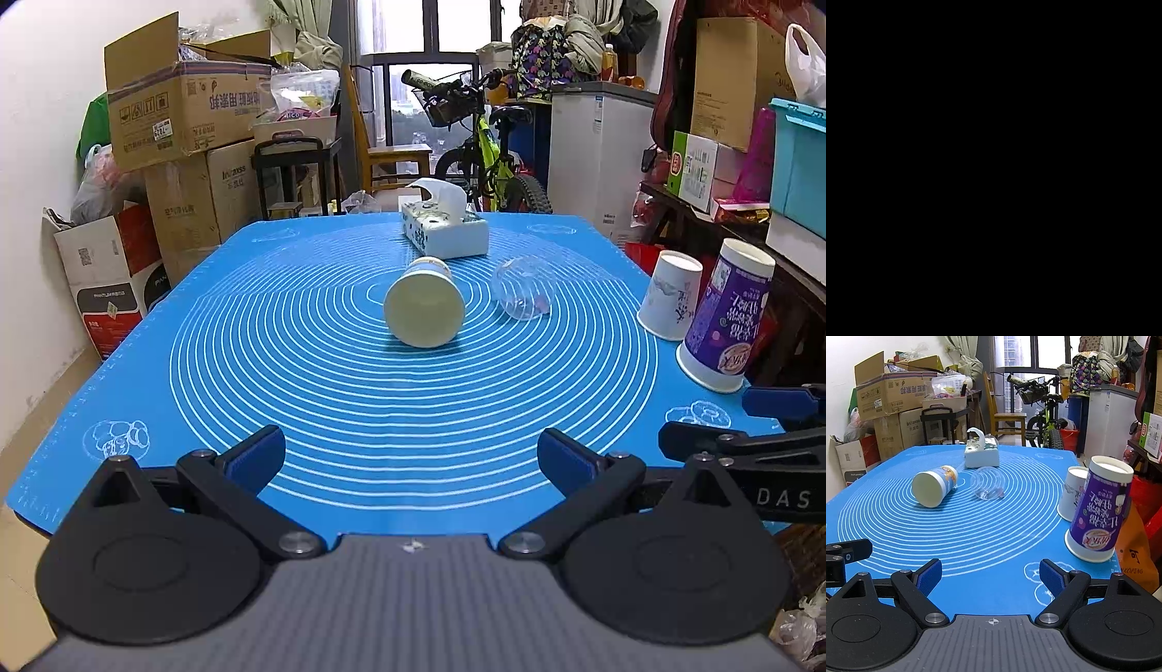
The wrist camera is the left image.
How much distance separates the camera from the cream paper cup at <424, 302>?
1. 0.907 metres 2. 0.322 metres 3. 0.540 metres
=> 2
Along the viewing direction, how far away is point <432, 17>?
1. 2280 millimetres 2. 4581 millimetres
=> 1
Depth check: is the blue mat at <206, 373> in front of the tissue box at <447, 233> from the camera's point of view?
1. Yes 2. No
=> 1
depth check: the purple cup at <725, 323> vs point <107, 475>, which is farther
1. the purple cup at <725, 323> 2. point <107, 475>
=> 1
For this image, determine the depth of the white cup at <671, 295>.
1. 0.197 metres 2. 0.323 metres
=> 2
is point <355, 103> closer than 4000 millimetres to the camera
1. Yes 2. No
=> 1
